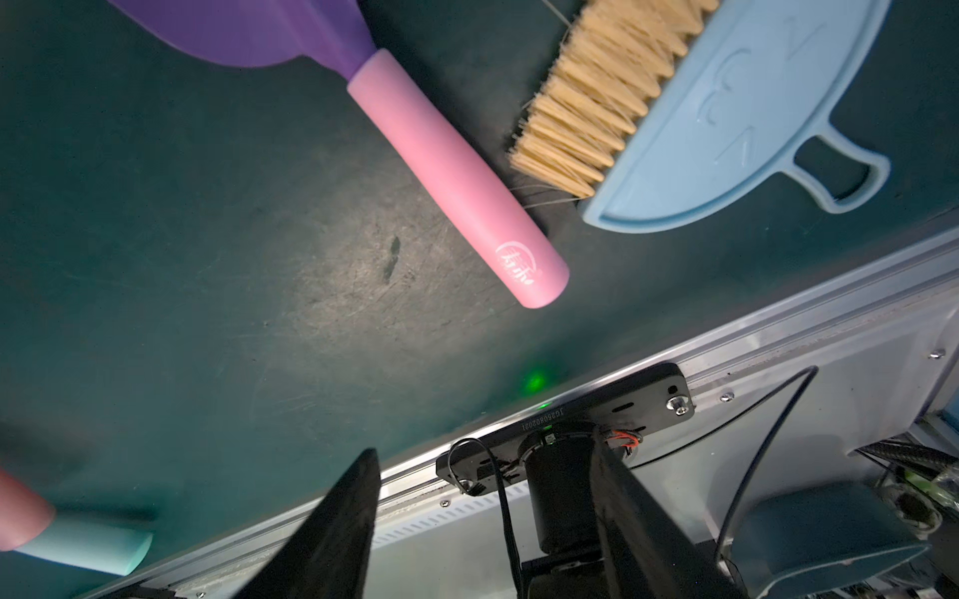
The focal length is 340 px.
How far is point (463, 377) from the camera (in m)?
0.22
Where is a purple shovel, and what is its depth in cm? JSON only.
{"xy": [231, 32], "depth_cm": 9.5}
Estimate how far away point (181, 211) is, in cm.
13.2
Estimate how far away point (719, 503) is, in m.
0.41
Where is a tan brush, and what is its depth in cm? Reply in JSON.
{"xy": [627, 38], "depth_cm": 10.9}
